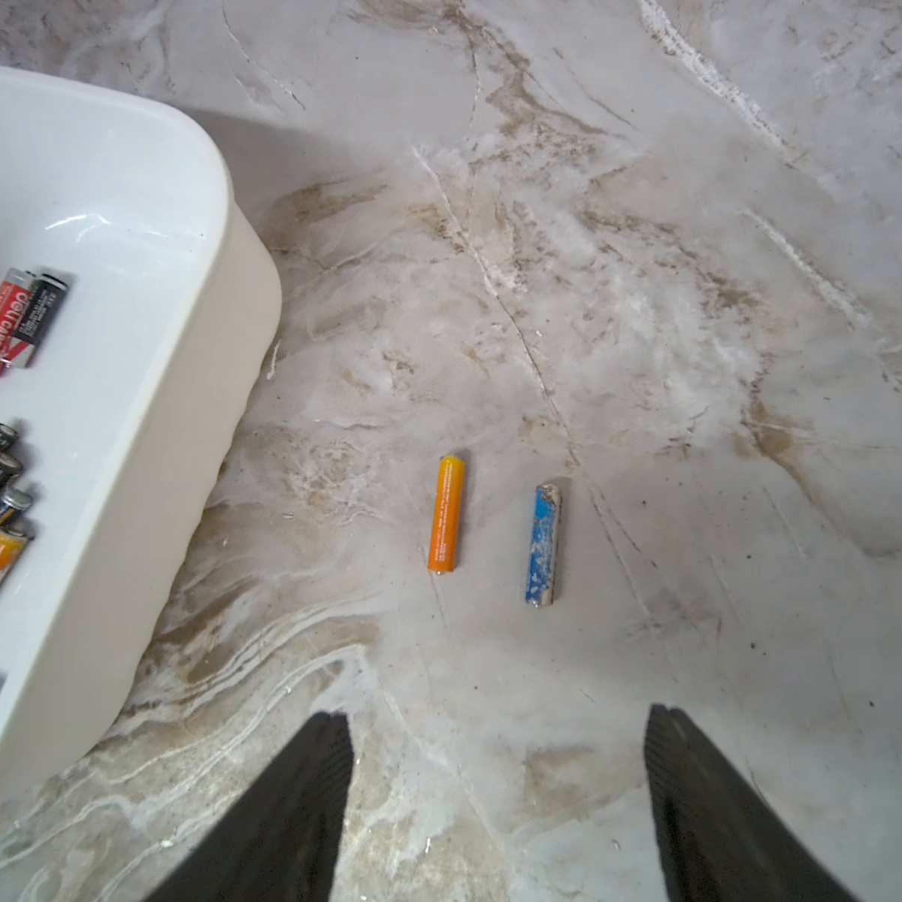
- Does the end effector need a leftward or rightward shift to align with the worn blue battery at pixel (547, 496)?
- Right.
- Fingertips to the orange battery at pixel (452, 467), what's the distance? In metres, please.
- Around 0.118 metres.
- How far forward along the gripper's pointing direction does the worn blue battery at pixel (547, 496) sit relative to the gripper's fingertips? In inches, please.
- Around 4.2 inches.
